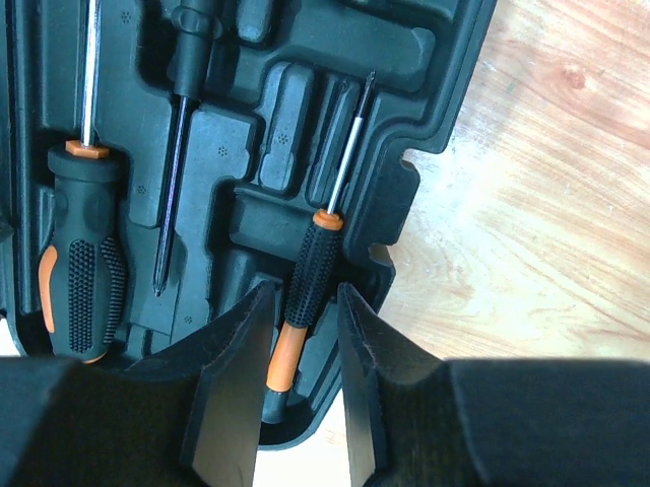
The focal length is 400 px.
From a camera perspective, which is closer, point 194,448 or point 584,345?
point 194,448

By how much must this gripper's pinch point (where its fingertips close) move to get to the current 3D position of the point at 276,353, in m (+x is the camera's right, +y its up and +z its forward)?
(-0.011, -0.025, 0.007)

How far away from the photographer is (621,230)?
154mm

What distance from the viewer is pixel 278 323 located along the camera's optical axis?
0.157 meters

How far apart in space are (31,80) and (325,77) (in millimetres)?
102

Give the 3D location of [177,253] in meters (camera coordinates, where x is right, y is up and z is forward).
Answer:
(-0.058, -0.005, 0.157)

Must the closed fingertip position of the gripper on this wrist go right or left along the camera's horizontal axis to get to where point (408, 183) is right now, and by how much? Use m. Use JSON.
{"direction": "right", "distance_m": 0.035}

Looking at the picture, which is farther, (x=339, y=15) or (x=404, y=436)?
(x=339, y=15)

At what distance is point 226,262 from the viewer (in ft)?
0.515

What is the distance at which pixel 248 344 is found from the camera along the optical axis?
3.91 inches

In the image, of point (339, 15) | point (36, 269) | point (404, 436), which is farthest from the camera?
point (36, 269)

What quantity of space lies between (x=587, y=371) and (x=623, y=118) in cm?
14.8

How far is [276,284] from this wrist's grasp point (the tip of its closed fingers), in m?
0.013

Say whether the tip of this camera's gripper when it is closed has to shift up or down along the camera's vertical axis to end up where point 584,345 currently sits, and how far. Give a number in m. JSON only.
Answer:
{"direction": "down", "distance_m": 0.027}

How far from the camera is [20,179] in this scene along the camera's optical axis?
147 mm

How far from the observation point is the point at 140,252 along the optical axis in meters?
0.160

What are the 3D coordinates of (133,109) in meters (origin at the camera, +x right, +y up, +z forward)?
(-0.065, 0.045, 0.134)

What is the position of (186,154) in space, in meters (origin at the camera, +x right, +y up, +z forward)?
(-0.047, 0.030, 0.137)

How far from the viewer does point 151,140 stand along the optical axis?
5.39 inches

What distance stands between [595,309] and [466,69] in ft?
0.397

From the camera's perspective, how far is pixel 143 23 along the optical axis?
0.413 ft

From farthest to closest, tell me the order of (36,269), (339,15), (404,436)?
(36,269), (339,15), (404,436)

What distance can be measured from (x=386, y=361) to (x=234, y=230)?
97 mm

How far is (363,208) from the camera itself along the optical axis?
132 mm

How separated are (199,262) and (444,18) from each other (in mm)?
118

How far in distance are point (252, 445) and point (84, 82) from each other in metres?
0.128
